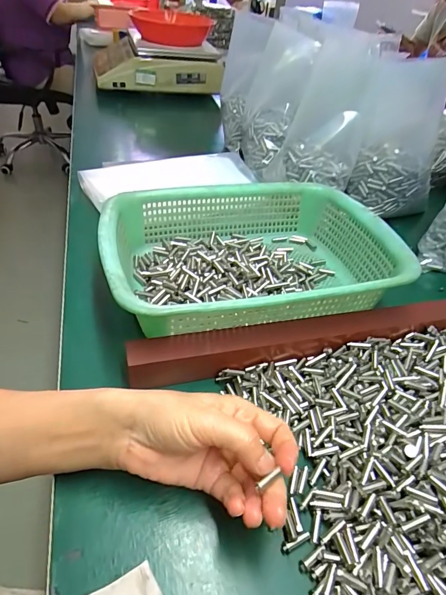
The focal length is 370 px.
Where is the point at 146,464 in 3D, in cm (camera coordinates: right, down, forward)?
(-4.9, 10.7, 24.0)

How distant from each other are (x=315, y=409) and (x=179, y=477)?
130 mm

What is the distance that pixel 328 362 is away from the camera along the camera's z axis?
13.72 inches

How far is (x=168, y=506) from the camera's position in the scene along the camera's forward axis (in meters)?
0.257

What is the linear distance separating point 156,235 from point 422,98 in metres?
0.411

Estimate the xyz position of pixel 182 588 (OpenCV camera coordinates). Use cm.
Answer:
(-2.4, 17.5, 22.5)

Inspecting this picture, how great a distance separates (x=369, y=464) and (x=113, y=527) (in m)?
0.183

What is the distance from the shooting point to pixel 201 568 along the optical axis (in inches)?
9.16

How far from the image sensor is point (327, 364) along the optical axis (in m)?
0.348

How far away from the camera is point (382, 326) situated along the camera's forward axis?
1.201 ft

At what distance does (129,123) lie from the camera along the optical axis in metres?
0.978

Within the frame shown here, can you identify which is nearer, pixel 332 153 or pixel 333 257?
pixel 333 257

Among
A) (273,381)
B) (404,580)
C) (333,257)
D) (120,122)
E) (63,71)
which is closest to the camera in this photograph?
(404,580)

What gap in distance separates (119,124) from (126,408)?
919 millimetres

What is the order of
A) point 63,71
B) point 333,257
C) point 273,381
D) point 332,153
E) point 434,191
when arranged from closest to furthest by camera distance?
point 273,381 → point 333,257 → point 332,153 → point 434,191 → point 63,71

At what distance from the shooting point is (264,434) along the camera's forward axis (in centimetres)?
25.4

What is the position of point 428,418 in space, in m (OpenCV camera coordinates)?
(0.167, 0.099, 0.306)

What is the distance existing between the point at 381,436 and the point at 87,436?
22.0 centimetres

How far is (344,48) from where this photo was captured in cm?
47.6

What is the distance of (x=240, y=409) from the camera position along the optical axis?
258mm

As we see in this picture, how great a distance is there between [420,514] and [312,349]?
0.509 feet

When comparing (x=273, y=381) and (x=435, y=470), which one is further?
(x=273, y=381)

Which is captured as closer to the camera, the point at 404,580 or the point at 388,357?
the point at 404,580
